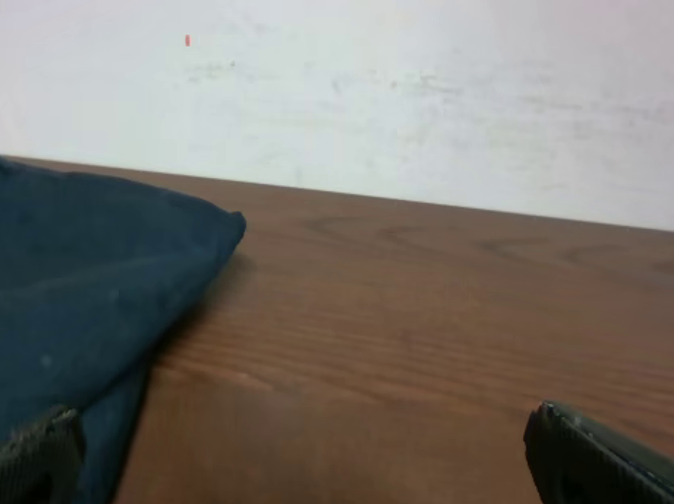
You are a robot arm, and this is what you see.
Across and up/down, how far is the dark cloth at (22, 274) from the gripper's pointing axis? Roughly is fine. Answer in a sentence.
Move 7 in to the left and 3 in down.
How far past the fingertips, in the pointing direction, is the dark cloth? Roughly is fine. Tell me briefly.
Looks like 8 in.
